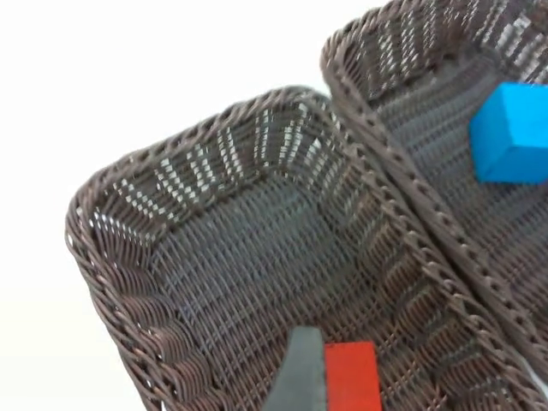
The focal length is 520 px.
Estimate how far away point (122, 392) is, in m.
0.338
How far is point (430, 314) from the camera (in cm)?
32.8
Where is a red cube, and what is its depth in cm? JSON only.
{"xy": [353, 378], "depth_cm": 28.9}
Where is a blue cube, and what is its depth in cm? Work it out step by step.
Position in the image: (512, 134)
Endpoints: (508, 82), (508, 182)
Apparent size = 182 - 82 = 100 px
Real size: about 7.1 cm
Distance = focal length * real size / apparent size = 520 * 7.1 / 100 = 36.9 cm
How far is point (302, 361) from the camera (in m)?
0.096
